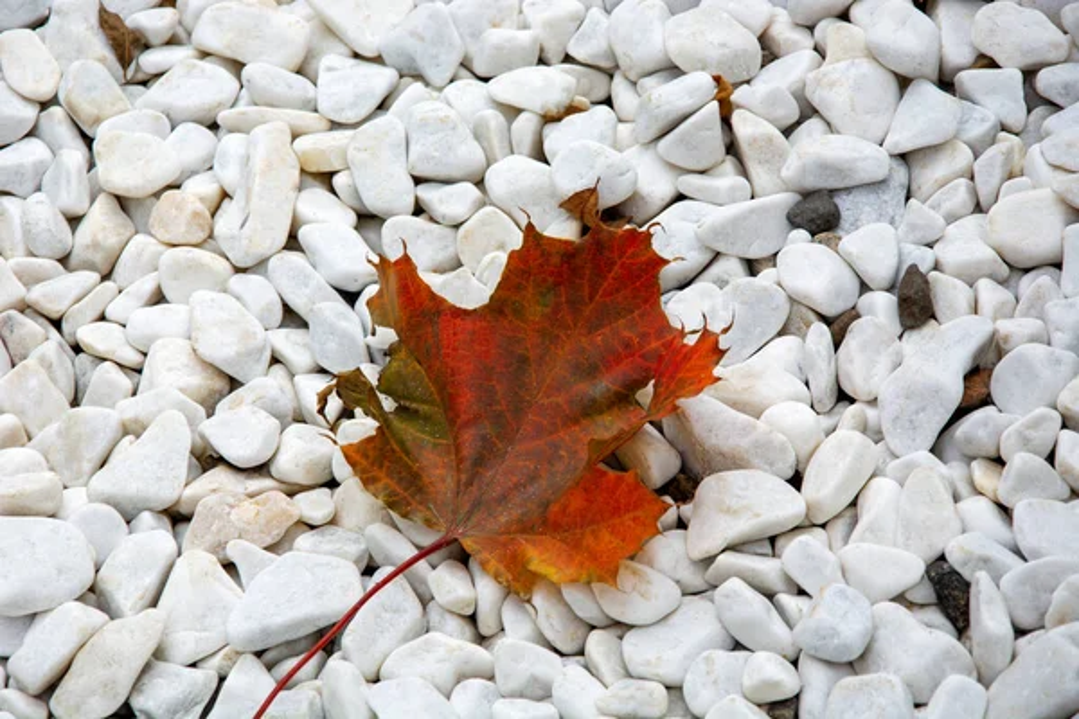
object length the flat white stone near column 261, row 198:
5 centimetres
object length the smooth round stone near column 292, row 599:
4 centimetres
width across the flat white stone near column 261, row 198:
2 centimetres
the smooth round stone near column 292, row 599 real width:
2 centimetres
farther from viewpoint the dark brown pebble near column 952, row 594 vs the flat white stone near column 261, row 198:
the flat white stone
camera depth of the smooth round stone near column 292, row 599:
47 centimetres
